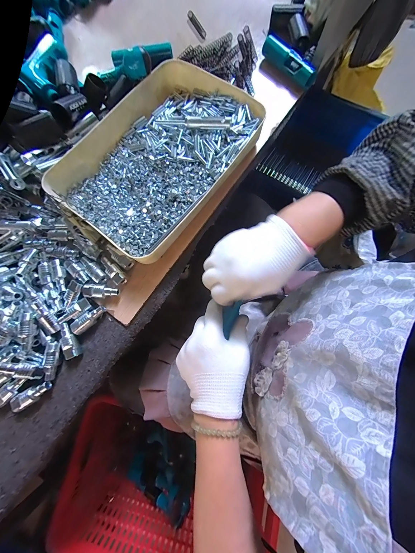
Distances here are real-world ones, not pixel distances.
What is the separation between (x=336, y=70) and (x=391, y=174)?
3.095 feet

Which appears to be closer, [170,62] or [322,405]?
[322,405]

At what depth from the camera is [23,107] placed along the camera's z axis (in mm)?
318

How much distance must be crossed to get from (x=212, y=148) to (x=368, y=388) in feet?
1.17

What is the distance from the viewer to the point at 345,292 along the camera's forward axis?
0.23 m

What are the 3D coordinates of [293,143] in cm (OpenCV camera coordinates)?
(30.2, -46.7, 71.9)

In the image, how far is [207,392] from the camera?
0.23 metres

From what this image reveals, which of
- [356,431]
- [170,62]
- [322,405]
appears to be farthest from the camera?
[170,62]

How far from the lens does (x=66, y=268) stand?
0.32 meters

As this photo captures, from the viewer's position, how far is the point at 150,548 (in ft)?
1.76

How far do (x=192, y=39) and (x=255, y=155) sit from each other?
1.083 feet

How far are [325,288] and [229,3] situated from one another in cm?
69.5

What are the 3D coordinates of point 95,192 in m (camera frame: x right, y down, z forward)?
(-0.192, -0.143, 0.352)

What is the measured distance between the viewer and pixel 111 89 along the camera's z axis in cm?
38.3

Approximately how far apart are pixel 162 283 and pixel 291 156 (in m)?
0.74

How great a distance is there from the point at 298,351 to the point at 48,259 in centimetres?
37.6

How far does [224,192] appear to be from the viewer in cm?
35.8

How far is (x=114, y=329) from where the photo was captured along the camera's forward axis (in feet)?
1.03

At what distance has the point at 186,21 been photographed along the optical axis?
0.46 meters

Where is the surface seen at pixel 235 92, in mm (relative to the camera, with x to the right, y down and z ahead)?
(47, -310, 346)

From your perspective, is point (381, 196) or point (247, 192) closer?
point (381, 196)

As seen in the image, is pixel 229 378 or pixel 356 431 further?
pixel 229 378

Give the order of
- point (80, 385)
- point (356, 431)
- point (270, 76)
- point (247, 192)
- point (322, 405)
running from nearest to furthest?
point (356, 431) → point (322, 405) → point (80, 385) → point (270, 76) → point (247, 192)
